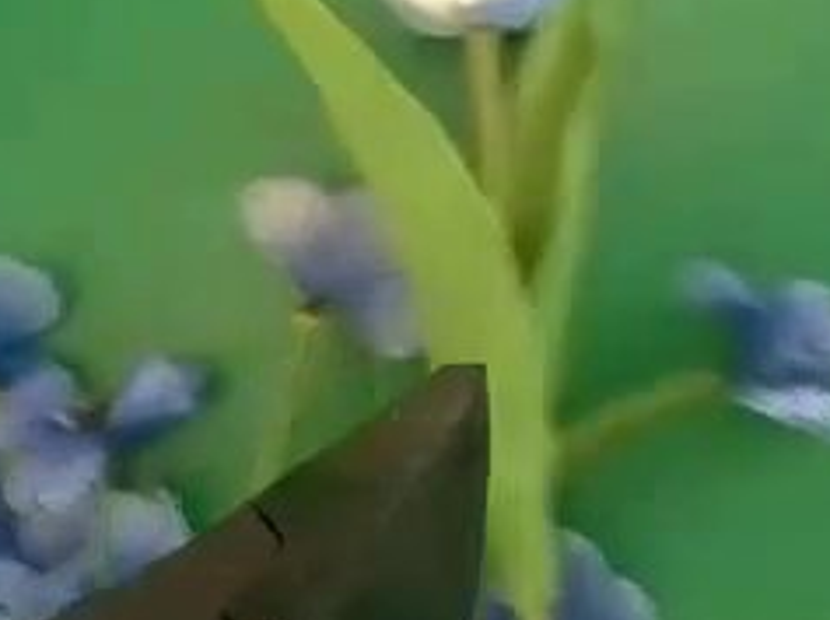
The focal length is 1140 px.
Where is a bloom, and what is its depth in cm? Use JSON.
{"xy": [796, 334], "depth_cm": 17.6}
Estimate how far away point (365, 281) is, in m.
0.173
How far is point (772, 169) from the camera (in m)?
0.177
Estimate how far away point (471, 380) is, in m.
0.102
